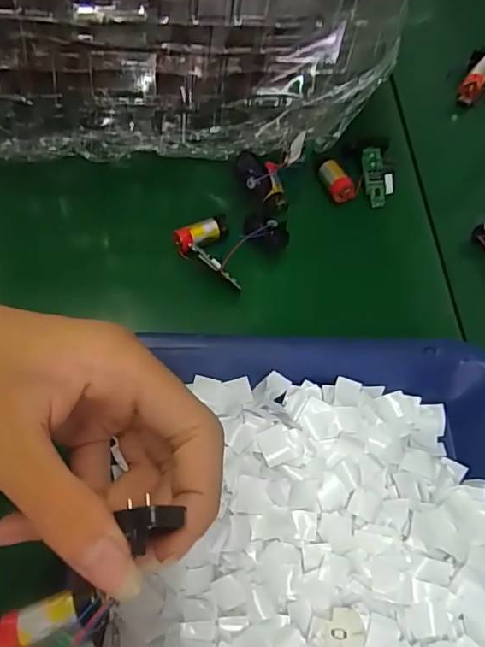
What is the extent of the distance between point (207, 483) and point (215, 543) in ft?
0.358

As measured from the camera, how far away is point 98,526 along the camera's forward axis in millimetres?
133

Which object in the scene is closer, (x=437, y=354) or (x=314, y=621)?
(x=314, y=621)

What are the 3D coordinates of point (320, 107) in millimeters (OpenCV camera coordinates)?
(47, -135, 347)

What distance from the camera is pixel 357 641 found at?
24.0 cm

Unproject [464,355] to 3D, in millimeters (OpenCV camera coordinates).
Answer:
(125, 21, 306)

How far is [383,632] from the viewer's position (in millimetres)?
245

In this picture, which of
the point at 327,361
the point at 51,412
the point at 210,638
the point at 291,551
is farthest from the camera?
the point at 327,361

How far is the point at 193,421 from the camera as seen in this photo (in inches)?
6.27

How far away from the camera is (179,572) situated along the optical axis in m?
0.238

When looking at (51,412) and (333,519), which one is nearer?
(51,412)

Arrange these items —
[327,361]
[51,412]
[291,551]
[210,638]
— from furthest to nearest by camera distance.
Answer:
1. [327,361]
2. [291,551]
3. [210,638]
4. [51,412]

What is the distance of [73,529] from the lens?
0.130 metres

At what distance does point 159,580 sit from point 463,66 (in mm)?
467

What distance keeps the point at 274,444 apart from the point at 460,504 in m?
0.107

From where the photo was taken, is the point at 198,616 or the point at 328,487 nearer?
the point at 198,616

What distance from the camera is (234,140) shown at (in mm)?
371

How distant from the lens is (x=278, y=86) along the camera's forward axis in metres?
0.340

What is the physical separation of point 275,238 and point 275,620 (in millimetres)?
228

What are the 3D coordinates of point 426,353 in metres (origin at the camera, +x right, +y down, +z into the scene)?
(0.103, 0.019, 0.304)

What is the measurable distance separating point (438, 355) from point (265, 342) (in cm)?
10.0

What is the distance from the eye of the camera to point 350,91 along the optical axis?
343 millimetres

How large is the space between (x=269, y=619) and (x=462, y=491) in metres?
0.129
